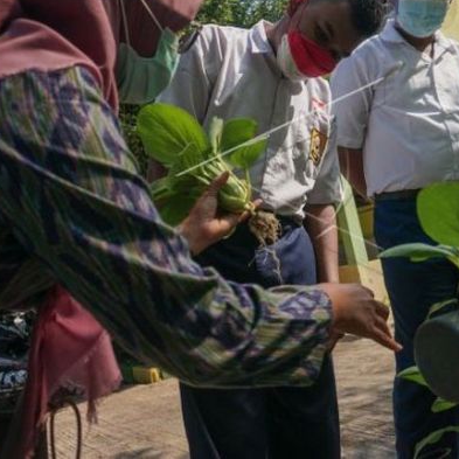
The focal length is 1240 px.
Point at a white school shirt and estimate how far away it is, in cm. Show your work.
Location: (272, 105)
Endpoints: (197, 33), (335, 201)
Size in the image = √((335 - 197)² + (201 - 33)²) = 217 px
True size ≈ 44.4 cm
Depth = focal length · true size / size in the image = 1240 · 44.4 / 217 = 253.7 cm
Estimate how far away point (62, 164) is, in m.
1.60
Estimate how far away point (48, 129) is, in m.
1.61
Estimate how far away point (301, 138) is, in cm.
258.7
